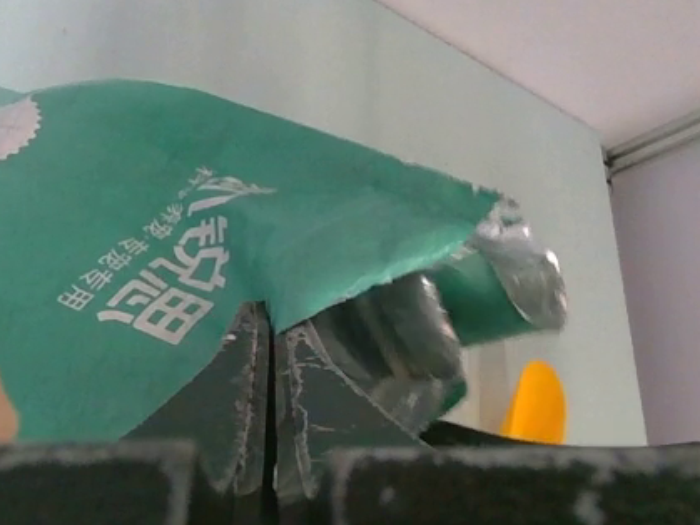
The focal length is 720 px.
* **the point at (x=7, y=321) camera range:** 15.1 centimetres
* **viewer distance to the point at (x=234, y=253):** 14.8 centimetres
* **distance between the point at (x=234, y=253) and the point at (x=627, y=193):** 99.5 centimetres
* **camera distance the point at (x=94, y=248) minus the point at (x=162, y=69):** -40.9 centimetres
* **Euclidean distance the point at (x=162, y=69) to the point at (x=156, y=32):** 3.5 centimetres
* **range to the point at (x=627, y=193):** 104.9 centimetres
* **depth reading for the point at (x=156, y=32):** 57.5 centimetres
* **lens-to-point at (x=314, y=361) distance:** 11.1 centimetres
